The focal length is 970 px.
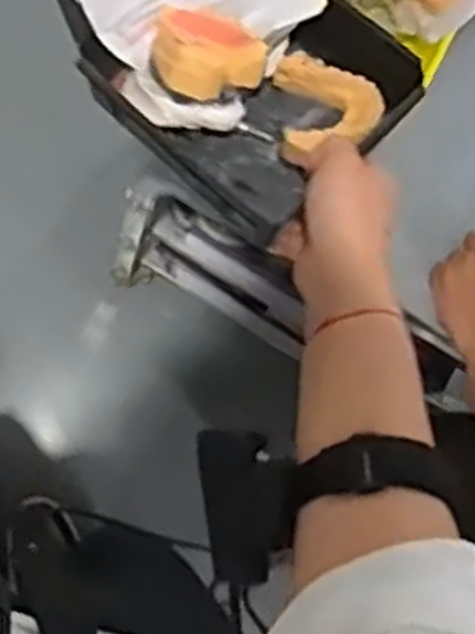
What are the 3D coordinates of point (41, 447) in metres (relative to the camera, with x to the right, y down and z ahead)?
(-0.286, 0.188, 1.436)

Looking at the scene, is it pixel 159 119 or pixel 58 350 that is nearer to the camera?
pixel 159 119

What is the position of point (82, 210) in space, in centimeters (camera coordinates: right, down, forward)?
(-22.8, -15.6, 141.8)

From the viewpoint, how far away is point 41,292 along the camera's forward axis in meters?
1.437

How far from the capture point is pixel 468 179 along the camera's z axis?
3.038 feet

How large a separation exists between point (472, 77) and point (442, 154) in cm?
7.6

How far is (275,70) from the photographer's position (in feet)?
2.125

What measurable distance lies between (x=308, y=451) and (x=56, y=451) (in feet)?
3.455

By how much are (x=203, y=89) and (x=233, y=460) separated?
230mm

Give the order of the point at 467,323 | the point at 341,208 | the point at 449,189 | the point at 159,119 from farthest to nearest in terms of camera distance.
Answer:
the point at 449,189 → the point at 467,323 → the point at 159,119 → the point at 341,208

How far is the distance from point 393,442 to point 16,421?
1.047 m

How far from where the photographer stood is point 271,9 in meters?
0.629

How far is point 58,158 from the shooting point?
142.3 cm

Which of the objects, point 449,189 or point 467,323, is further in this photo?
point 449,189

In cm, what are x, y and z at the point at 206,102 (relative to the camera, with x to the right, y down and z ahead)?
(-1.9, -13.4, 59.8)

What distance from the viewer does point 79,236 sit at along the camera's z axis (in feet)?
4.687

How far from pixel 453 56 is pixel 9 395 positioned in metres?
0.840

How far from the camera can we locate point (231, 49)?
593 millimetres

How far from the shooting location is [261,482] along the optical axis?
471 mm

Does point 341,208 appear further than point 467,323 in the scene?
No

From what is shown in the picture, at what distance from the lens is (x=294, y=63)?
0.645m

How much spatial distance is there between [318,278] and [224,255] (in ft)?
1.754

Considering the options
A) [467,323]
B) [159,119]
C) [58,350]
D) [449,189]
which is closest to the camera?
[159,119]
